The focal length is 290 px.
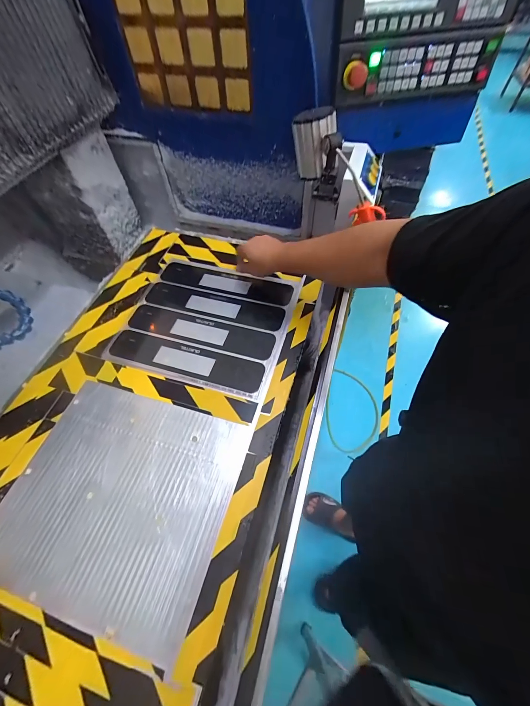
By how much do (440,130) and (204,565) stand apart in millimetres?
1146

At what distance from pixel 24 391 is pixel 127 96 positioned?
0.796 meters

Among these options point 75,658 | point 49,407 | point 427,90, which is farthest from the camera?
point 427,90

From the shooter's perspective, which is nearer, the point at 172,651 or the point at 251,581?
the point at 172,651

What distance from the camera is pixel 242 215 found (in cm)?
96.7

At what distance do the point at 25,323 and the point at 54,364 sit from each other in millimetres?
197

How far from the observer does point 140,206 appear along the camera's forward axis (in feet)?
3.440

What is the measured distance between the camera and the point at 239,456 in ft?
1.530

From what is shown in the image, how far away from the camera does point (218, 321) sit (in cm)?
60.7

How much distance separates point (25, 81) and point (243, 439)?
82.8cm

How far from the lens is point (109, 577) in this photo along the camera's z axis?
0.385m

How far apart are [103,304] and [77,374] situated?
0.574ft

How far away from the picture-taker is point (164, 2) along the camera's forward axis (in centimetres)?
59.8

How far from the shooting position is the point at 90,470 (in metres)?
0.462

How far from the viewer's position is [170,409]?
1.676 ft

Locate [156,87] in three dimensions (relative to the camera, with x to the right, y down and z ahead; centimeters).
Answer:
(-27.9, -68.1, 73.9)

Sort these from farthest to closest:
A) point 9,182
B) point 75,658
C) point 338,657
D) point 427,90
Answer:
point 338,657, point 427,90, point 9,182, point 75,658

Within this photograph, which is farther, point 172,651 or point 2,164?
point 2,164

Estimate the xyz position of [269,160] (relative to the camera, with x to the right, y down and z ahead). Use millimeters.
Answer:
(13, -534, 798)

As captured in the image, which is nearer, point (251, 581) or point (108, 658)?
point (108, 658)

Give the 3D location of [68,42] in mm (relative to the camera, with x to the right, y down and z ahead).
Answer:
(-434, -684, 635)

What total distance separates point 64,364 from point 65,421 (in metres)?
0.124

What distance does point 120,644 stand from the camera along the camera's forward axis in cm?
35.0
